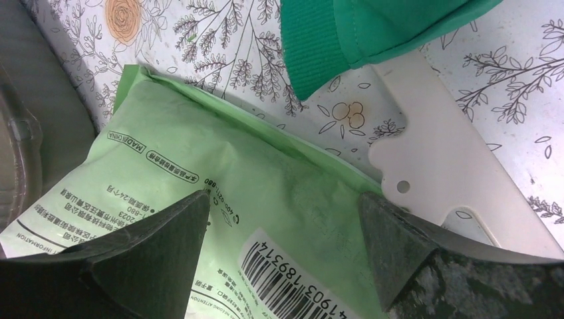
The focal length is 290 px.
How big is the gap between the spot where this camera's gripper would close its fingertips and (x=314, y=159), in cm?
2.7

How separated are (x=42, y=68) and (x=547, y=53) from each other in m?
0.321

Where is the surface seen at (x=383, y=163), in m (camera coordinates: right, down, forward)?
(0.045, 0.000, 0.132)

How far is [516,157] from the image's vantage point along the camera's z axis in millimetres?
119

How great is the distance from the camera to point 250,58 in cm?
16.7

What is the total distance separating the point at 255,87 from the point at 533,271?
15.0 centimetres

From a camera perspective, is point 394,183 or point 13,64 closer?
point 394,183

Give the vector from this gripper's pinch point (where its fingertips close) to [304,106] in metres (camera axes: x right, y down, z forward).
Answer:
(0.012, -0.049, 0.009)

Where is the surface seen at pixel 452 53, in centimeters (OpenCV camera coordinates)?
(7.2, -4.7, 12.2)

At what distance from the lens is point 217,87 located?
18.2 cm

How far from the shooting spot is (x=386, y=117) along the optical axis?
0.140 m

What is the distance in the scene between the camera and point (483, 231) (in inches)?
5.14

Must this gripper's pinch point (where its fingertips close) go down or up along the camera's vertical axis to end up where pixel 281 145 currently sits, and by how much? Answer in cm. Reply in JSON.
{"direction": "up", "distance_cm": 2.8}

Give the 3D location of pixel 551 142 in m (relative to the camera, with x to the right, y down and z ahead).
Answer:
(0.106, -0.008, 0.113)

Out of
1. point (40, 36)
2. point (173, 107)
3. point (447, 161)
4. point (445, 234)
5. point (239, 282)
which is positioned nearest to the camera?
point (445, 234)

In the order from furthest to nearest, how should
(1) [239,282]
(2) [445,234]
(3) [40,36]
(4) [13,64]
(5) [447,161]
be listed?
(3) [40,36] > (4) [13,64] > (1) [239,282] > (5) [447,161] > (2) [445,234]

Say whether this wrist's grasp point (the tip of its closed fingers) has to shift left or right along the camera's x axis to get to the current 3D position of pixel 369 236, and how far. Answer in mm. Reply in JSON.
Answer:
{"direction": "right", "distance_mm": 40}

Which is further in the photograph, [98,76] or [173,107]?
[98,76]

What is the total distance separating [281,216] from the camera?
0.472 feet

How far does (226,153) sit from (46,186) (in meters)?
0.156

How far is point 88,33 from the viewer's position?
228mm

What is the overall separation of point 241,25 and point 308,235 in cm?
12.3

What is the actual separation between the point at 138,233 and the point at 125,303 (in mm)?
22

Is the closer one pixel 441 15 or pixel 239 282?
pixel 441 15

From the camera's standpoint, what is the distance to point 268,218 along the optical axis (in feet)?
0.472

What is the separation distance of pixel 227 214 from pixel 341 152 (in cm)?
6.9

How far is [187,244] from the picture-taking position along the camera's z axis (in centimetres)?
11.9
